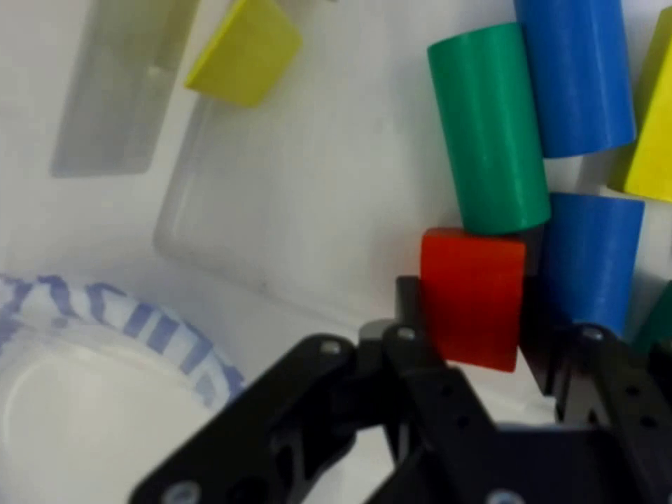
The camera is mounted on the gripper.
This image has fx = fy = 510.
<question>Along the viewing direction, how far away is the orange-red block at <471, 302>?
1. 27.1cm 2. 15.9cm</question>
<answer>2</answer>
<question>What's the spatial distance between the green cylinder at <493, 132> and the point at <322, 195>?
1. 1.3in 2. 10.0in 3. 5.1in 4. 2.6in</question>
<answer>4</answer>
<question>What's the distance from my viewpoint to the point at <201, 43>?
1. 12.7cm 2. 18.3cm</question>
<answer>2</answer>
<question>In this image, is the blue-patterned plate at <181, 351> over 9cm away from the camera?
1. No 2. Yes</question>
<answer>2</answer>
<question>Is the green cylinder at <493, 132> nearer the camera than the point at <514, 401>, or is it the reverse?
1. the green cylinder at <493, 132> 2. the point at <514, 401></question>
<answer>1</answer>
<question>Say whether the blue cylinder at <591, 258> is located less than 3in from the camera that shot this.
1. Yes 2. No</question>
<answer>2</answer>
